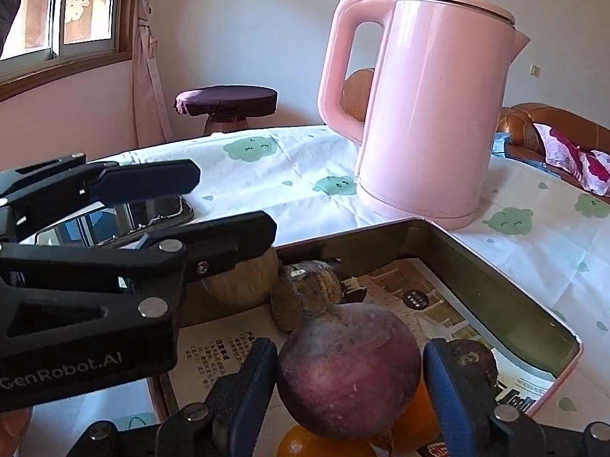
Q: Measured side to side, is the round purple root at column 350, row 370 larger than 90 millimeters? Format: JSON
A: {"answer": false}
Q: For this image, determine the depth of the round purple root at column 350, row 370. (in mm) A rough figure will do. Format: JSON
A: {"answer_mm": 92}
